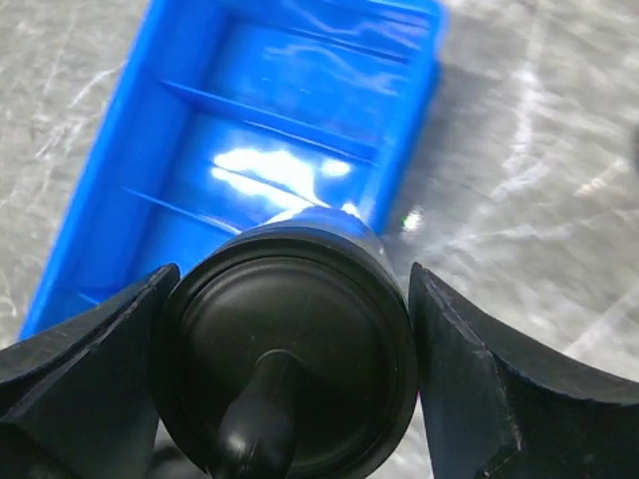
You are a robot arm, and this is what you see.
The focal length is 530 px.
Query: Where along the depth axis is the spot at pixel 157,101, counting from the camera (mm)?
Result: The estimated depth of the spot at pixel 157,101 from the camera is 388 mm.
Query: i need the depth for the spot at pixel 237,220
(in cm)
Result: From the lens, the spot at pixel 237,220 is about 41.5 cm away.
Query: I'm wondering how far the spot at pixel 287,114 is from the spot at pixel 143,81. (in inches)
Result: The straight-line distance between the spot at pixel 143,81 and the spot at pixel 287,114 is 4.4 in.
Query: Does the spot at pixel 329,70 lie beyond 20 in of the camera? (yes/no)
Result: No
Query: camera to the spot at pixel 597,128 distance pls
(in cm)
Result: The range from the camera to the spot at pixel 597,128 is 36.2 cm.
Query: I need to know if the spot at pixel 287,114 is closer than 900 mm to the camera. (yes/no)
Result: Yes
